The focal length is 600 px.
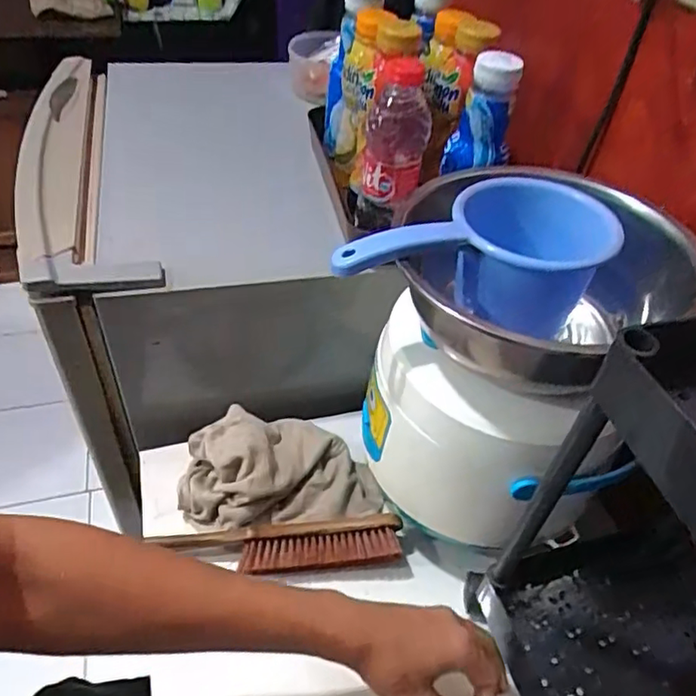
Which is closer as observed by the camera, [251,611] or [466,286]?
[251,611]

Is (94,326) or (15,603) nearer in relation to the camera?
(15,603)

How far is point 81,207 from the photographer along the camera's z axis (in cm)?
124.9

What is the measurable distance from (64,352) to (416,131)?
0.392 meters

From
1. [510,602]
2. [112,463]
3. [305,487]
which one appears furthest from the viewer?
[112,463]

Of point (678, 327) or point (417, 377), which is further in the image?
point (417, 377)

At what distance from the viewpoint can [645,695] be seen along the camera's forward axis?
1.572 feet

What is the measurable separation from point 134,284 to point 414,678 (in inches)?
15.28

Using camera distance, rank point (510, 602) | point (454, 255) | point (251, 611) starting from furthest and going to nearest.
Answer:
point (510, 602)
point (454, 255)
point (251, 611)

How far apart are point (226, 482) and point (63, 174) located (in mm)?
870

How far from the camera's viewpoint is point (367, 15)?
583mm

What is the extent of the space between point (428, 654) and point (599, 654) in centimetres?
19.0

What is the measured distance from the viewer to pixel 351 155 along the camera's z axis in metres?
0.652

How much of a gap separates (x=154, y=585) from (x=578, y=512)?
367mm

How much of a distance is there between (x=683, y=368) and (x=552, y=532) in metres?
0.244

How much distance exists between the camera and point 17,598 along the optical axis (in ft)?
1.017

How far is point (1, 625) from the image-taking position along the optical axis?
31.0 cm

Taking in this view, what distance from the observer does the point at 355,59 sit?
1.975 ft

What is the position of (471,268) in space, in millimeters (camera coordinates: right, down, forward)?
(94, -61, 457)

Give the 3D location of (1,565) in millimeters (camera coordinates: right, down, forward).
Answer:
(-175, 110, 303)

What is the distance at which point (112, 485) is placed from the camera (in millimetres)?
696

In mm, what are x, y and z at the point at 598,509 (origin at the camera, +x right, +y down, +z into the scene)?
(232, 149, 555)

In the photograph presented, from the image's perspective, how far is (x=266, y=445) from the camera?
0.588 m
